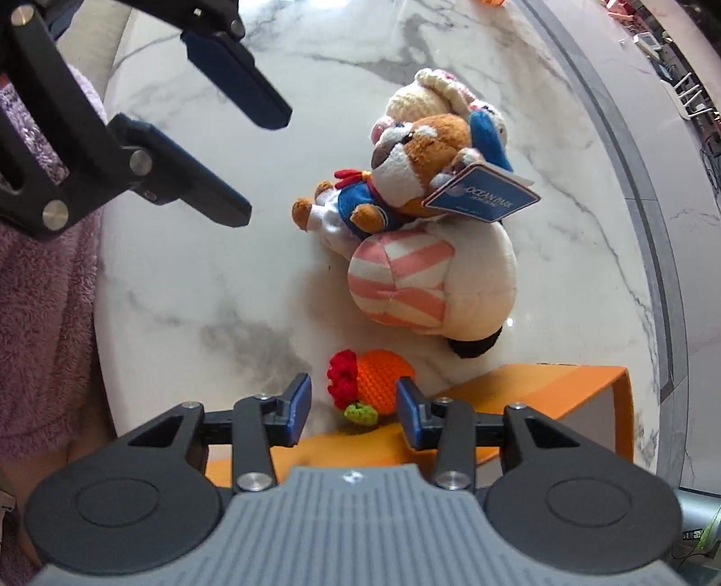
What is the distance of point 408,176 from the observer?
0.151 metres

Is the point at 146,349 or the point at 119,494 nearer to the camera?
the point at 119,494

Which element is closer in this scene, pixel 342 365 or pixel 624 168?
pixel 342 365

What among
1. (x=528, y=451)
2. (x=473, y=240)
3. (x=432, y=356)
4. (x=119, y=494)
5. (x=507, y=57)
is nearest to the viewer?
(x=119, y=494)

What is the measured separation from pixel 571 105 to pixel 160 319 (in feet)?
1.551

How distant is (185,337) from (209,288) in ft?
0.102

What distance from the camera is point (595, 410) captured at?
0.533 feet

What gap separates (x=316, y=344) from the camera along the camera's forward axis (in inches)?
7.59

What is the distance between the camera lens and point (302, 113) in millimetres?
204

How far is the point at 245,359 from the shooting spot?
0.588 feet

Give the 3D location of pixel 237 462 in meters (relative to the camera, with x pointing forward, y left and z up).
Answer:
(0.063, 0.028, -0.033)

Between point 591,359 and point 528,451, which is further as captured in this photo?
point 591,359

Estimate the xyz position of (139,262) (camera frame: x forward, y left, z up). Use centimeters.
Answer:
(16.7, 13.5, 2.6)

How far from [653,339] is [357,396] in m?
0.393

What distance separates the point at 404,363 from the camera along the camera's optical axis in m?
0.191

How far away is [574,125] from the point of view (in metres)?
0.300

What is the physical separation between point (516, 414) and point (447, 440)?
0.026 meters

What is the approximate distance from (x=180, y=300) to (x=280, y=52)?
0.204 metres

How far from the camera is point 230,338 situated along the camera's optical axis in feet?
0.583

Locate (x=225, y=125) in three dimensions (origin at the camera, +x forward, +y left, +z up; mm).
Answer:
(189, 95, 121)

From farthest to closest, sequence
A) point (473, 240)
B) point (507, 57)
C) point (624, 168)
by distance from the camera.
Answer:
point (624, 168) → point (507, 57) → point (473, 240)

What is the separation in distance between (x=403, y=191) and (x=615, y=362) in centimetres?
29.5

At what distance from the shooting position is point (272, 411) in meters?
0.097
